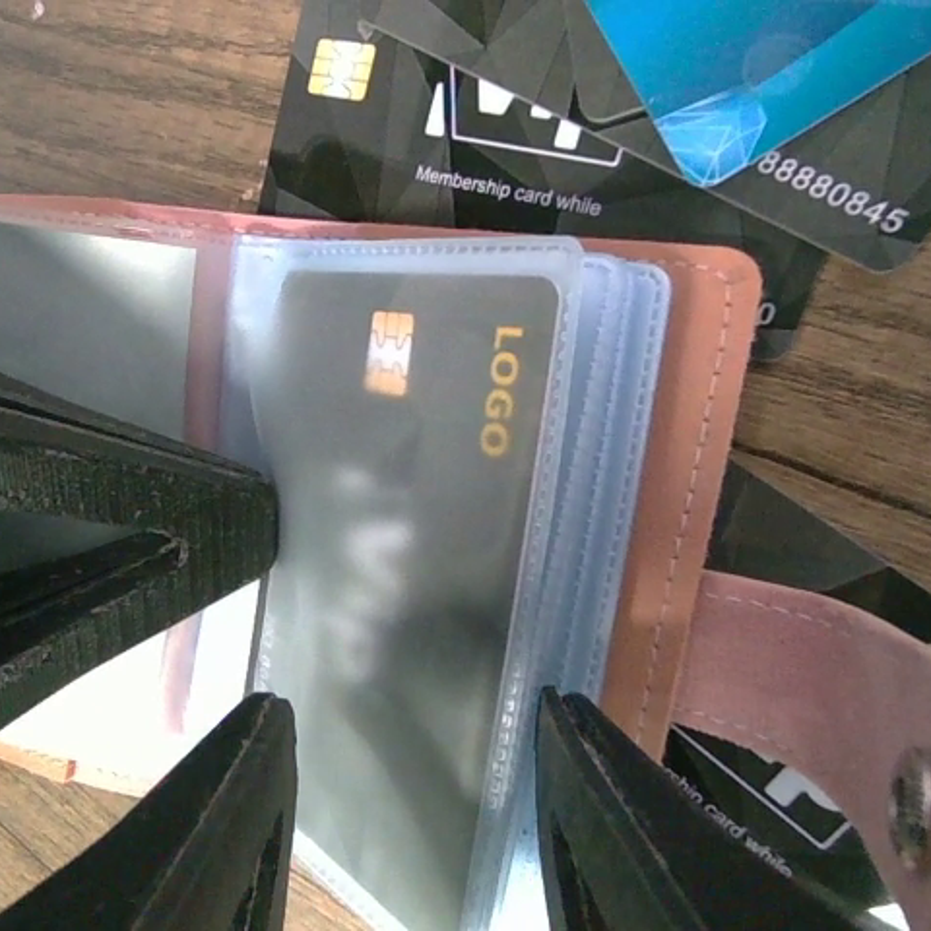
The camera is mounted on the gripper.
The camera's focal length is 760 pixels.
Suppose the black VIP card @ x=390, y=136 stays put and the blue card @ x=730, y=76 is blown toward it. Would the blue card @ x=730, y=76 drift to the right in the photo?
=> no
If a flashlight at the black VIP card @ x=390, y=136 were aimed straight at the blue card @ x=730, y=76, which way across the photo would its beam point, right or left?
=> right
